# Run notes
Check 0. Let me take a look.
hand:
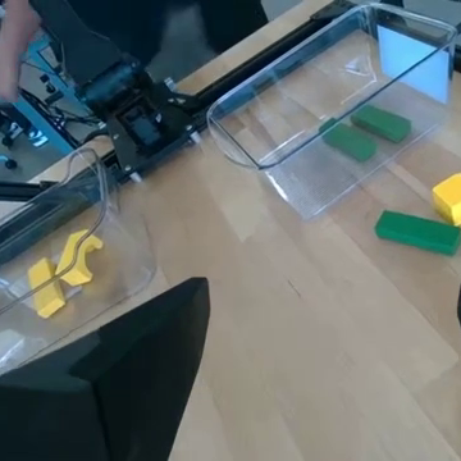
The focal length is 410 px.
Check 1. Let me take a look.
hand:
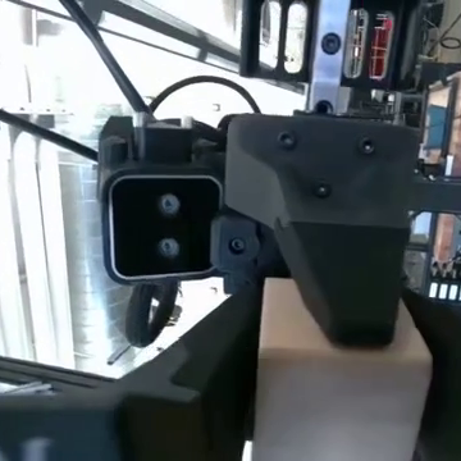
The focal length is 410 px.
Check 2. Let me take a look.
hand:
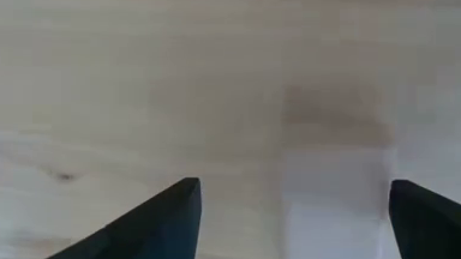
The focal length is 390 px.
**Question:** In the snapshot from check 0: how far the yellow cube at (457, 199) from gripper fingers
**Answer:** 0.288 m

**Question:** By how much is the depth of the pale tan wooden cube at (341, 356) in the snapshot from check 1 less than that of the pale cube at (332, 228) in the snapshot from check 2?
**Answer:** 0.049 m

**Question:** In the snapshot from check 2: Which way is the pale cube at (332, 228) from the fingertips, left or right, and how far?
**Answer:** right by 0.013 m

